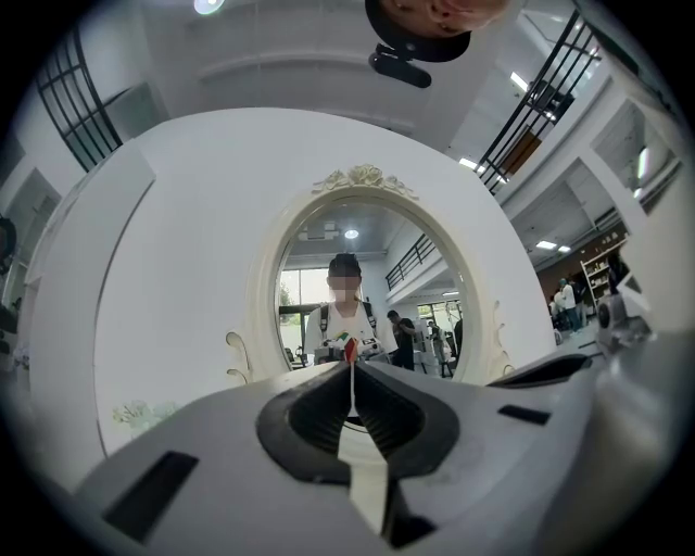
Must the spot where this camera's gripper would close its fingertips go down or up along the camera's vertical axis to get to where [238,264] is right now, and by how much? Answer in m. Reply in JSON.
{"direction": "up", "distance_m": 0.084}

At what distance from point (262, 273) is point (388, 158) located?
62.1 cm

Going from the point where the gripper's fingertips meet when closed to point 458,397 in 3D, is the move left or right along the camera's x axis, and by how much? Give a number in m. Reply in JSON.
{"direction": "right", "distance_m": 0.039}

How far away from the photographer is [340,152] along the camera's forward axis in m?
0.512

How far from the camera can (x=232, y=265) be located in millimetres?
301

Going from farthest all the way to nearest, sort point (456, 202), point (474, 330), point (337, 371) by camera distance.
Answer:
point (456, 202)
point (474, 330)
point (337, 371)

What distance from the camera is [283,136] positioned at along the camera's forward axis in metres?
0.538

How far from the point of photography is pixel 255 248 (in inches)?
12.42

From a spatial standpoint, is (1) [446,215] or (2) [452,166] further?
(2) [452,166]

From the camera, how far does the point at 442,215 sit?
423 millimetres

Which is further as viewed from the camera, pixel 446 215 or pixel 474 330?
pixel 446 215

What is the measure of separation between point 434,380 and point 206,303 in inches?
15.01

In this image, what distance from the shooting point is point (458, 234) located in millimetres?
409

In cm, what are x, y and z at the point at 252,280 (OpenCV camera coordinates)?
(-18.2, 0.3, 28.4)

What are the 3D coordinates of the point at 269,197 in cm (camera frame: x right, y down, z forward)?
(-20.9, -21.8, 38.4)

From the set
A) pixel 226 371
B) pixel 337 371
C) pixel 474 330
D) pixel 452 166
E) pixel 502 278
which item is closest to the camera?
pixel 337 371

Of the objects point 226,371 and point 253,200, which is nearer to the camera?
point 226,371

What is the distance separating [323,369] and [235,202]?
1.591 feet

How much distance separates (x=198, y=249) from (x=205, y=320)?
18.7cm

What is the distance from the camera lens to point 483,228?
0.498 metres

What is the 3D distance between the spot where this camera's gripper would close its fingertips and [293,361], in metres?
0.224

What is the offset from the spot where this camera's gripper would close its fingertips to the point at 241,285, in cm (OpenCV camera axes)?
(-21.6, -4.2, 17.6)

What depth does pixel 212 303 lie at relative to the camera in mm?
267

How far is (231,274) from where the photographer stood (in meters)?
0.294

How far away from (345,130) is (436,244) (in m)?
0.683

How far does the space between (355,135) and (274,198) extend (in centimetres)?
55.6

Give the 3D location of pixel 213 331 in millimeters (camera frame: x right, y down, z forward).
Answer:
(-253, 99, 248)
